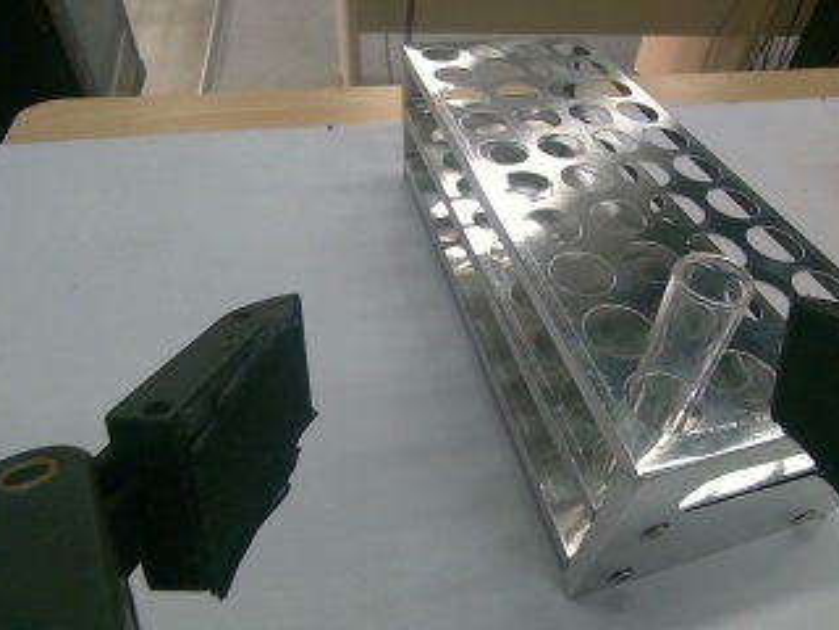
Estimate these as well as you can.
What gripper opening do I need for the test tube near x=709, y=295? (Unit: metres)
0.015 metres

Quick one: depth of the shiny perforated metal rack near x=572, y=190? (Unit: metres)
0.197 metres

Tell me the distance between the camera and the test tube near x=709, y=295. (Unit: metres)
0.118 metres

